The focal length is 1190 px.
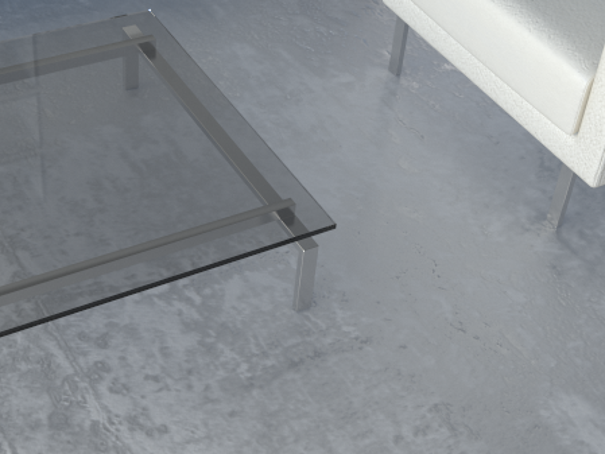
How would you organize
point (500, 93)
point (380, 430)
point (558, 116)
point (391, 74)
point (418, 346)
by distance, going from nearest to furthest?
1. point (380, 430)
2. point (418, 346)
3. point (558, 116)
4. point (500, 93)
5. point (391, 74)

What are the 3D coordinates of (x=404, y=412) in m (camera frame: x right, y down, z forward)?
(0.17, 0.32, 2.03)

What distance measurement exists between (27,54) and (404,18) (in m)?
0.84

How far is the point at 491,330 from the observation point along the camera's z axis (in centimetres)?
219

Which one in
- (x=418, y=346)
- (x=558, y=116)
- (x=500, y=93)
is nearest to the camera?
(x=418, y=346)

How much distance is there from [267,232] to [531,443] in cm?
57

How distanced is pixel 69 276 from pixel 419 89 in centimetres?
113

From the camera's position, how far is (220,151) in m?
2.22

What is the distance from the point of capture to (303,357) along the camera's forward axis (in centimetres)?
210

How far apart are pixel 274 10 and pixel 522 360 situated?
1.23m

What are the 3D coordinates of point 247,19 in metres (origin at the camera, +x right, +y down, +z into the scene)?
(-0.14, -0.51, 2.93)

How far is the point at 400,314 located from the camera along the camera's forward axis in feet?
7.24

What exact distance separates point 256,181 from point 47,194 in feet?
1.21

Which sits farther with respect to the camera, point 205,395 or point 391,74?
point 391,74

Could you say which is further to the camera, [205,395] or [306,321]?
[306,321]

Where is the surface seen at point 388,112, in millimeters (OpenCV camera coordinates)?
(194, -258, 2688)

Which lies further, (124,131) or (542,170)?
(542,170)

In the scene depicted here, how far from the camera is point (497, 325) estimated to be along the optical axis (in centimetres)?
221

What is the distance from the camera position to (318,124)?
2.63 metres

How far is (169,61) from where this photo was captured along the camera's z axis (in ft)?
7.96

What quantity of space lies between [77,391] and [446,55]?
1103 millimetres

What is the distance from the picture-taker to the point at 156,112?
2.29 meters

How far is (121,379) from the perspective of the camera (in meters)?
2.03
